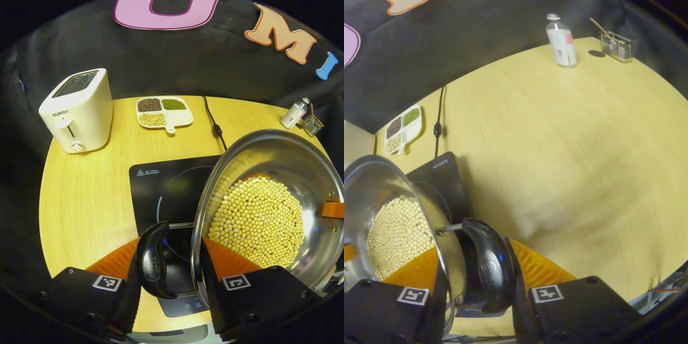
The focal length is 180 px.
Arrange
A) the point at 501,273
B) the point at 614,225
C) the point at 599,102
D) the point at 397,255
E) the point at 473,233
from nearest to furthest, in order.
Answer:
the point at 501,273, the point at 473,233, the point at 397,255, the point at 614,225, the point at 599,102

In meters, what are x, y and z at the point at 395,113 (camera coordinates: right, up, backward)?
(-0.406, 0.240, -0.468)

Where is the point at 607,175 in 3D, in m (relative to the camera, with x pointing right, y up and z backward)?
(0.158, -0.006, -0.272)

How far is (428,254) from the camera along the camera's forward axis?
0.106 m

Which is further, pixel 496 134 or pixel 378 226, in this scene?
pixel 496 134

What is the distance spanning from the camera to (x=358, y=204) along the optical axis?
0.186 meters

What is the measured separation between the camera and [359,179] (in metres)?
0.171

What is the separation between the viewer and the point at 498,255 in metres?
0.100

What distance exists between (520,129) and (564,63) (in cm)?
26.9

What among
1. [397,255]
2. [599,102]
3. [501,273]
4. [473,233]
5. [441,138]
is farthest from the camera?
[441,138]

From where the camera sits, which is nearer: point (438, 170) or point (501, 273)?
point (501, 273)

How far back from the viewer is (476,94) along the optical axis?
426mm

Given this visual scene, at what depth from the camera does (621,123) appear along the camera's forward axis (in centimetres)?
30.2

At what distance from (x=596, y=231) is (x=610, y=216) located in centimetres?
3.5

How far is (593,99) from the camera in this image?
339 mm

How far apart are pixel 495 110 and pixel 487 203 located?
0.245 metres

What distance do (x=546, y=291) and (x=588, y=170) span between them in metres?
0.251

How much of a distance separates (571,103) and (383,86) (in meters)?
0.516

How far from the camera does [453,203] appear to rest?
26.2 cm

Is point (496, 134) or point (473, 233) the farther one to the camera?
point (496, 134)

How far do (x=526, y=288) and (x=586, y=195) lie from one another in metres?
0.222

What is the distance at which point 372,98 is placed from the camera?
1.167 ft

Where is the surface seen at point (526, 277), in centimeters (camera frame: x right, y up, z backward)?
(1.0, -7.1, -8.8)
